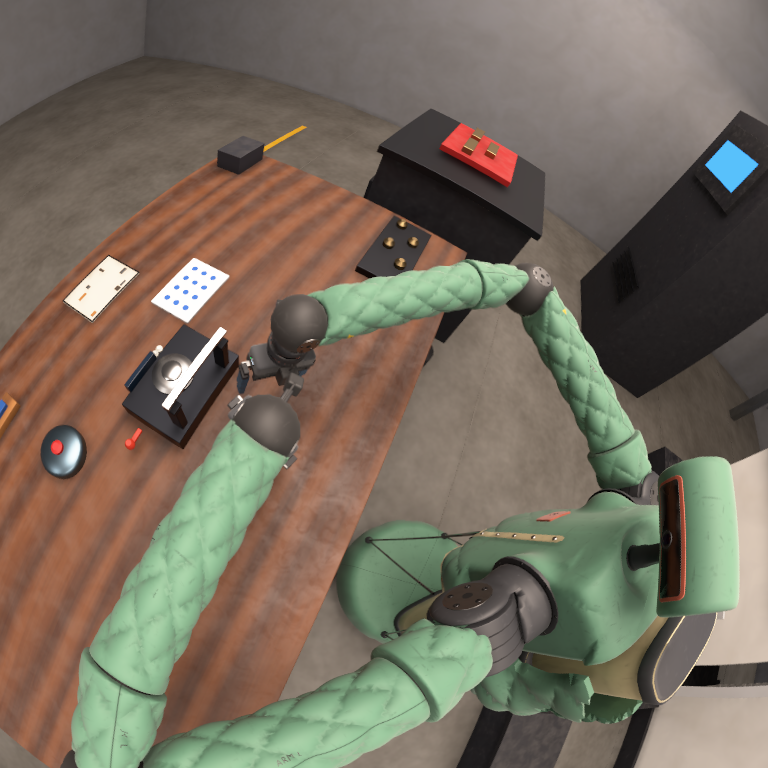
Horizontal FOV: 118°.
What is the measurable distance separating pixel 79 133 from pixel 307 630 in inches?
160.91

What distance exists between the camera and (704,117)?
1.909 meters

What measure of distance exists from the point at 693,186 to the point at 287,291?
282.0 centimetres

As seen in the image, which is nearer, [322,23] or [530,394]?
[530,394]

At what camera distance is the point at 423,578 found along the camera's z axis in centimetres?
127.7

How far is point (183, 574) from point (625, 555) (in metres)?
0.598

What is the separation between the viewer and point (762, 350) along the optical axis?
329.6 centimetres

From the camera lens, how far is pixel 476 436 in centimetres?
190.5

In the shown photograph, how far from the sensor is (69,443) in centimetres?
53.4

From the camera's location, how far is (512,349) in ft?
7.520

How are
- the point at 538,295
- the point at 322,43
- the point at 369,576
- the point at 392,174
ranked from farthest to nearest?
the point at 322,43, the point at 369,576, the point at 392,174, the point at 538,295

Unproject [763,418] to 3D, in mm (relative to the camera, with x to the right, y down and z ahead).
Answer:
(5821, 529, 3558)

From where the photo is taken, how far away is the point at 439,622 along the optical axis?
43.8 cm

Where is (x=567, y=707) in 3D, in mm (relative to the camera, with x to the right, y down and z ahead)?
(299, 528, 390)

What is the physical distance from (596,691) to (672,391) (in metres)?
3.538

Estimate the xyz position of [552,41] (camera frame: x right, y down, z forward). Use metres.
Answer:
(1.524, -3.098, 2.093)

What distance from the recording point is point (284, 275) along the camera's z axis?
0.908 meters

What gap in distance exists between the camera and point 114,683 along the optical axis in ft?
0.633

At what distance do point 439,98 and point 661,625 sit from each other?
4208mm

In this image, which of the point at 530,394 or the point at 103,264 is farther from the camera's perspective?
the point at 530,394

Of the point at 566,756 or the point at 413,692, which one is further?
the point at 566,756

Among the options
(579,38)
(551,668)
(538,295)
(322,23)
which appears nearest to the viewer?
(551,668)

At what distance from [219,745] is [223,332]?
618mm
